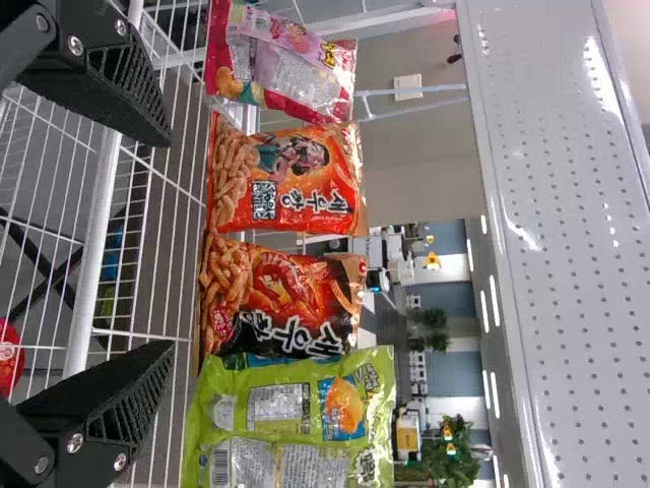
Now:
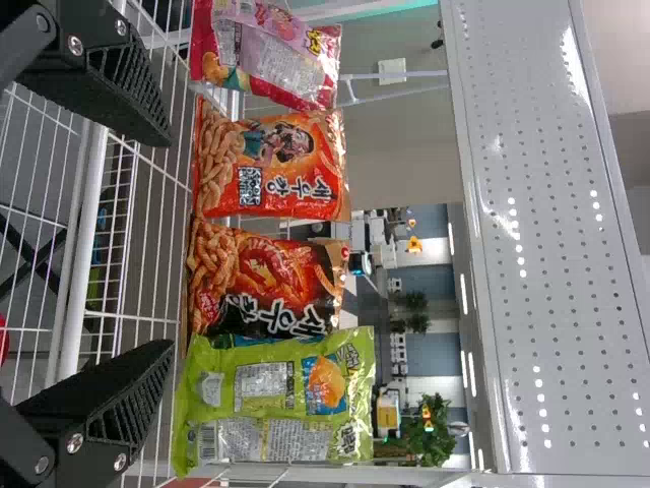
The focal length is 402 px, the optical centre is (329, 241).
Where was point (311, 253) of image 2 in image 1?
[327, 268]
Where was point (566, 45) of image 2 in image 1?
[591, 51]
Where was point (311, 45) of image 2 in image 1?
[326, 58]
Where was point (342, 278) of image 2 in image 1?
[360, 294]
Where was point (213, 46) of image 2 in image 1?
[228, 61]
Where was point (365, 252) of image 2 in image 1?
[382, 269]
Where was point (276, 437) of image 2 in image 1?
[291, 464]
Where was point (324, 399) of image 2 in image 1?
[341, 423]
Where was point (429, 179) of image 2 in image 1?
[447, 194]
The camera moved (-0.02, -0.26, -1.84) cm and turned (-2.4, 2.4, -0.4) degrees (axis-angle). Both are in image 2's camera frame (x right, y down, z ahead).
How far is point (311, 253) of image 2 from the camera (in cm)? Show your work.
Same point in image 1: (327, 268)
Lens distortion: small
Without the rotation = (327, 268) rotated by (2.4, -2.4, 0.4) degrees = (310, 251)
Disparity in y = 251 - 253 = -2 px, too small to triangulate
Depth by eye ≈ 50.0 cm
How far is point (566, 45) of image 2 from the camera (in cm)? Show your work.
Same point in image 1: (591, 51)
Lens distortion: small
Without the rotation = (591, 51) rotated by (2.4, -2.4, 0.4) degrees = (574, 37)
Disparity in x = 574 - 566 = 8 px, too small to triangulate
Depth by eye ≈ 56.8 cm
